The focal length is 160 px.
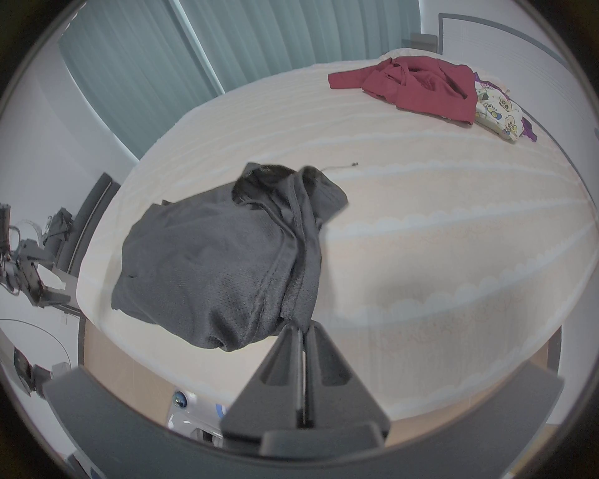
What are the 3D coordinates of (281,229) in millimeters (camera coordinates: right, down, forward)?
(-13, -8, 124)

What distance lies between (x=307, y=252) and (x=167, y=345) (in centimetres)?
18.2

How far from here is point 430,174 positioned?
0.487ft

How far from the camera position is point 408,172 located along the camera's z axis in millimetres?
157

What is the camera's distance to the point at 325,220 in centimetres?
14.8

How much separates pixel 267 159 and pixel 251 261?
0.575 ft

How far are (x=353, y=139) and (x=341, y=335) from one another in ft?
0.78

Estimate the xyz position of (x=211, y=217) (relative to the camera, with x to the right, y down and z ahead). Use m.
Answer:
(-0.086, -0.022, 0.148)

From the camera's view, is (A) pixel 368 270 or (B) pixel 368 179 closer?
(A) pixel 368 270

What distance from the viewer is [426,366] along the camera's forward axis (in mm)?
77

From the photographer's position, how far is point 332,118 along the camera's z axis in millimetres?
247

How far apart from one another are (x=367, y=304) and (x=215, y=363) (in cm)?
13.7

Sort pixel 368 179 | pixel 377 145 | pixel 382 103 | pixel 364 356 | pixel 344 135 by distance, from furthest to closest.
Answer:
1. pixel 382 103
2. pixel 344 135
3. pixel 377 145
4. pixel 368 179
5. pixel 364 356

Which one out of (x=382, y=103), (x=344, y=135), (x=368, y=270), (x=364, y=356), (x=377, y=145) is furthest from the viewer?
(x=382, y=103)

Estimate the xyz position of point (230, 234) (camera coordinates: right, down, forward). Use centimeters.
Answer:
(-5.9, -0.5, 13.1)

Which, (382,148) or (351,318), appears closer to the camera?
(351,318)

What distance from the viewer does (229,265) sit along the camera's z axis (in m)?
0.11

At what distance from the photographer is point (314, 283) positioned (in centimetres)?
10.8

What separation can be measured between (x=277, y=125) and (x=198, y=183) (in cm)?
18.9

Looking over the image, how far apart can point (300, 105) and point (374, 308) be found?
1.410 feet

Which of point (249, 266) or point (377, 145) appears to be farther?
point (377, 145)

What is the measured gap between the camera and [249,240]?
0.409 feet

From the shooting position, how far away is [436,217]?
4.93 inches
